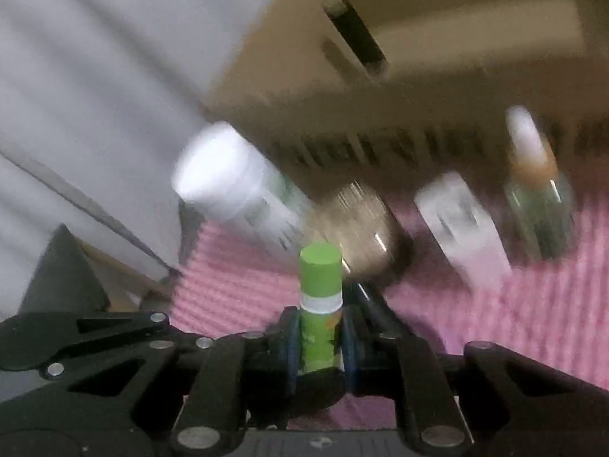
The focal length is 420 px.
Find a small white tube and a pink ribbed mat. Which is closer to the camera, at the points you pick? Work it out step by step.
Small white tube: at (465, 222), depth ≈ 18.7 cm
Pink ribbed mat: at (605, 311), depth ≈ 16.6 cm
Comparison: 16.6 < 18.7
Closer to the camera: pink ribbed mat
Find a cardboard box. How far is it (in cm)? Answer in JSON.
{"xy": [521, 87], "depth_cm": 15.7}
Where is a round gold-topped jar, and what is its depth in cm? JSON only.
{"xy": [359, 233], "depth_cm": 22.6}
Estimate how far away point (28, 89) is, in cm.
82.3
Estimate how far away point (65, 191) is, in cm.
91.5
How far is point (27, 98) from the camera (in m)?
0.823
